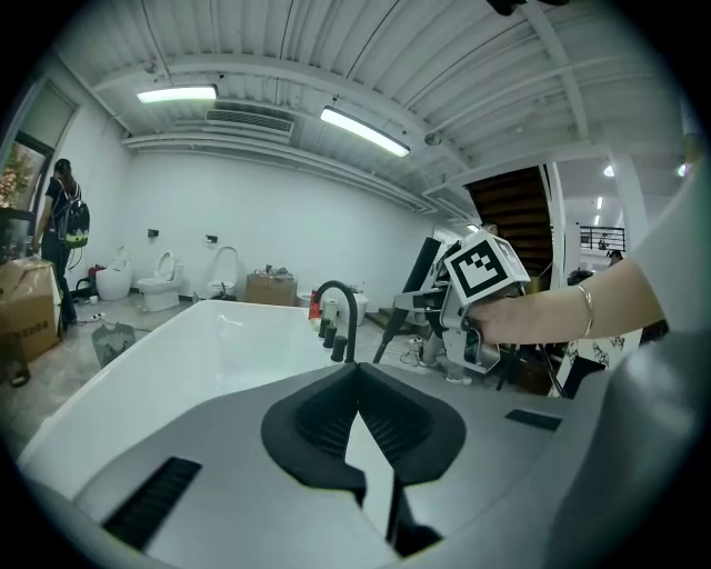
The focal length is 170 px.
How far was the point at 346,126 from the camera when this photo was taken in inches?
81.27

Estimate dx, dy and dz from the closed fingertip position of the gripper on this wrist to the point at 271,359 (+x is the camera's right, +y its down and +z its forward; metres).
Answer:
(-0.730, 0.635, 1.169)

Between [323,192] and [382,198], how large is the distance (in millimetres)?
1654

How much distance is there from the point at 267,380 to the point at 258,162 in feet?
13.602

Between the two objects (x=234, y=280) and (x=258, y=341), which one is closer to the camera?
(x=258, y=341)

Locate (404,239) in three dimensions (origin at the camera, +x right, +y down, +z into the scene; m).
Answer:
(1.457, -1.188, 4.841)

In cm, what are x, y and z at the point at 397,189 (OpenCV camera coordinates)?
(102.3, -223.6, 384.4)

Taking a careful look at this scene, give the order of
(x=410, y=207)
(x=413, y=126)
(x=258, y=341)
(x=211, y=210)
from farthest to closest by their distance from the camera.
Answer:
(x=410, y=207) > (x=211, y=210) > (x=413, y=126) > (x=258, y=341)

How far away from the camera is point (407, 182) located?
13.743ft

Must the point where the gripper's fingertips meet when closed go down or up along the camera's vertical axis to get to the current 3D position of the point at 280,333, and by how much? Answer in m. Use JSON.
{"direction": "down", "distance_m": 0.404}

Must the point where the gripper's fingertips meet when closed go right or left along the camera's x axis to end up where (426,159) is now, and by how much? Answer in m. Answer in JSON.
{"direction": "right", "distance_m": 1.527}

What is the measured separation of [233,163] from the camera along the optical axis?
2.791 meters

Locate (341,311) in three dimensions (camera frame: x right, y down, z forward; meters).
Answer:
(-0.338, 0.766, 3.925)

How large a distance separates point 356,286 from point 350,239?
1197 mm

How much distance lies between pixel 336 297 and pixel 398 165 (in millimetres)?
3571

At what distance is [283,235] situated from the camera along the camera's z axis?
3.477 meters

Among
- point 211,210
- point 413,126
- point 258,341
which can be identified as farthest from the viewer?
point 211,210

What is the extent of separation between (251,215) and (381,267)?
135.27 inches

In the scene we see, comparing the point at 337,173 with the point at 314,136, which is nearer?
the point at 314,136

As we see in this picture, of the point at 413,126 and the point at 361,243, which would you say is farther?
the point at 361,243

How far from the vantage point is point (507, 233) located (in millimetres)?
3455

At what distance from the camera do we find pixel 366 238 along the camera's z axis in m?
4.305

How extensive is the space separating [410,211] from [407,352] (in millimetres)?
4048

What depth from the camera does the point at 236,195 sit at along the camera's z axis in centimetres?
293.4

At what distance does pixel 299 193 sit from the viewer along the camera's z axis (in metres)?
3.491

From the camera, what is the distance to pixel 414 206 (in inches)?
184.41

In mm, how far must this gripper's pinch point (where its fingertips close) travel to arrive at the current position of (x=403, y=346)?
3208
